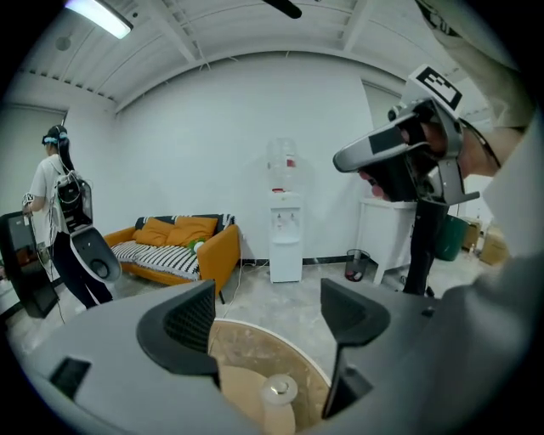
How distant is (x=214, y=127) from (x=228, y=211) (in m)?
1.037

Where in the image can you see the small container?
(279, 392)

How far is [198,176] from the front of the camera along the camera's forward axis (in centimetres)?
138.5

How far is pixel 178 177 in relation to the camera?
139.8cm

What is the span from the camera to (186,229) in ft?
4.107

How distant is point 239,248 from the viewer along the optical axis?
1486 millimetres

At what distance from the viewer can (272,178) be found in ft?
3.648

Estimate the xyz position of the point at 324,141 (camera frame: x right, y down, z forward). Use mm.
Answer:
(580, -848, 1245)

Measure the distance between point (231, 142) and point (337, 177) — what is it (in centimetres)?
125.9

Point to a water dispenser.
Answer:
(284, 228)

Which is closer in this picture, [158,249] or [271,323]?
[271,323]

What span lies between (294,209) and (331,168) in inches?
27.60

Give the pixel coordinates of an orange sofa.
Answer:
[184, 241]

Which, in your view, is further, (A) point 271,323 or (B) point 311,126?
(B) point 311,126

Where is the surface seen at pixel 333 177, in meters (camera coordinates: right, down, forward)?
(0.688, -0.455, 1.319)

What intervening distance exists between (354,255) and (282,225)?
40.19 inches

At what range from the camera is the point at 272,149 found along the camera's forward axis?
3.439 feet

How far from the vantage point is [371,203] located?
116.3 centimetres

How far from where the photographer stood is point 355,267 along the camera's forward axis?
1197 millimetres

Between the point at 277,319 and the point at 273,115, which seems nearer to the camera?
the point at 277,319
